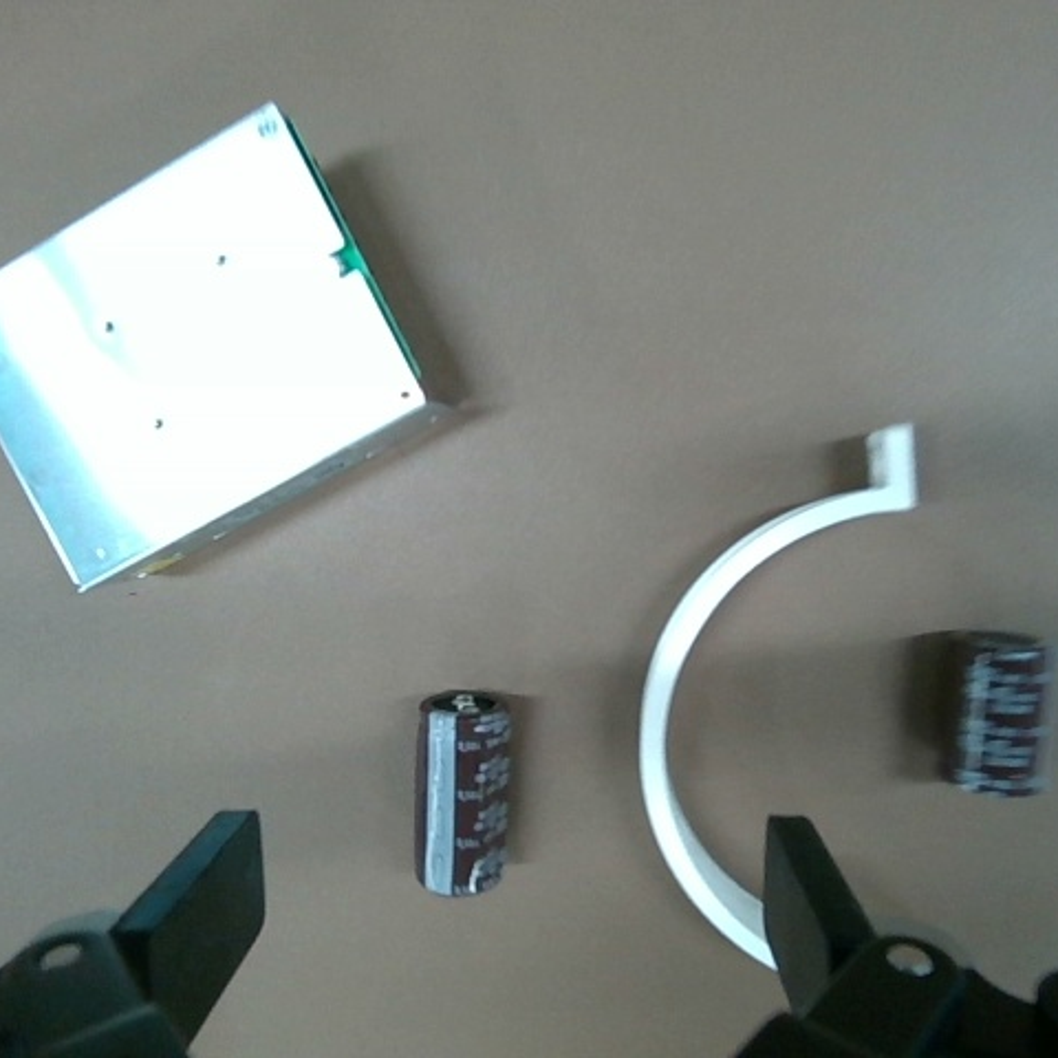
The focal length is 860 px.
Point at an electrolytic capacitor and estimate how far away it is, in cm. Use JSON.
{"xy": [466, 792], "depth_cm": 27.5}
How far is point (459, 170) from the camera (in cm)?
28.3
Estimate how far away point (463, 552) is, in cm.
29.5
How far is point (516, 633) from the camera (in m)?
0.296
